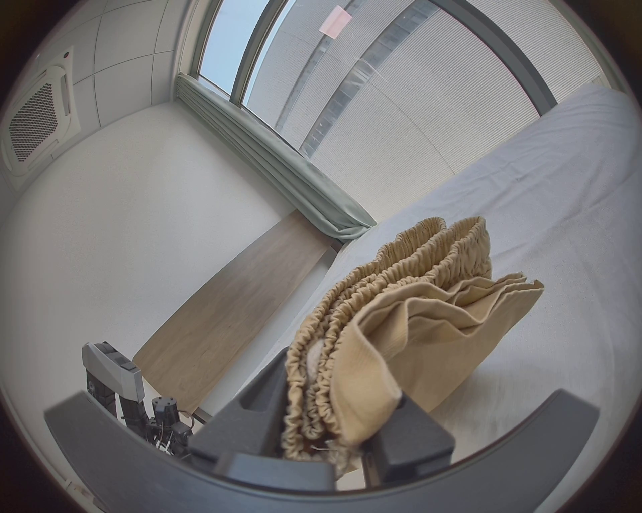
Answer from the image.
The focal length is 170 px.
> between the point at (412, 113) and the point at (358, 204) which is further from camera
the point at (358, 204)
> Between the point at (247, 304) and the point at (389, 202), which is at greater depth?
the point at (389, 202)
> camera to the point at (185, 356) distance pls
63.5 cm
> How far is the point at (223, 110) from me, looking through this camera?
103.0 cm
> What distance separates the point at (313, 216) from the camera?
124.0 cm
